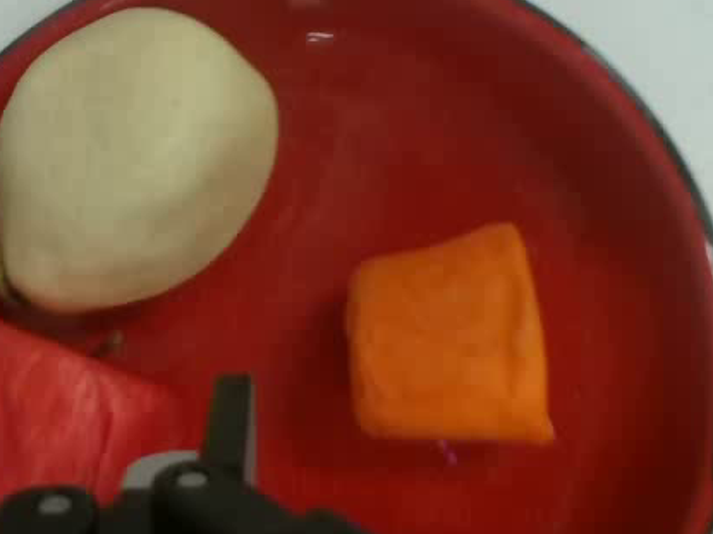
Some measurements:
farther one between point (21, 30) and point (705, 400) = point (21, 30)
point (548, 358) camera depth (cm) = 30.9
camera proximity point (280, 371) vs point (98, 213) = point (98, 213)
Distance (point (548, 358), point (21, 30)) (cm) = 19.9
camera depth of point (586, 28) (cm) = 32.8
